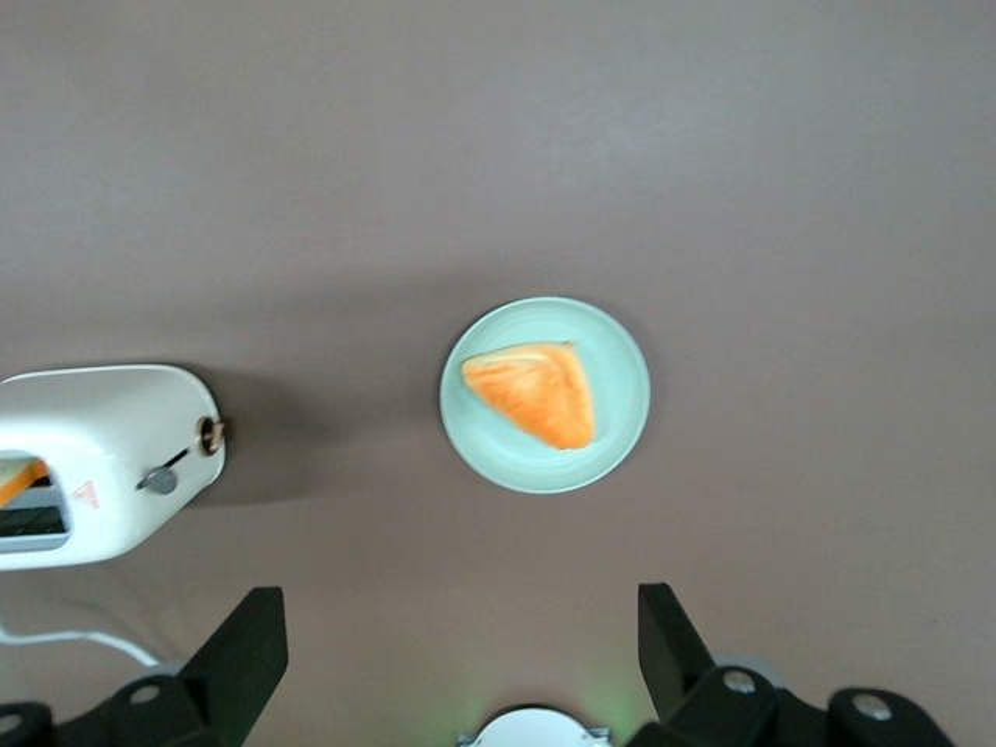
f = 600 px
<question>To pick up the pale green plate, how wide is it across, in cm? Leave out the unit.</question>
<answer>20</answer>
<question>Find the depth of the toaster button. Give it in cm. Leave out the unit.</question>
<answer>48</answer>
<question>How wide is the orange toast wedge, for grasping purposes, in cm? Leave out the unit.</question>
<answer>9</answer>
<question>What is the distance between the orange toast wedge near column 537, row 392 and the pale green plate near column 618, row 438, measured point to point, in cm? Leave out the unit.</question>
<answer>10</answer>
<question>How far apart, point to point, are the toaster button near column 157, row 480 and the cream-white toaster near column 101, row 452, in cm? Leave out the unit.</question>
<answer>5</answer>
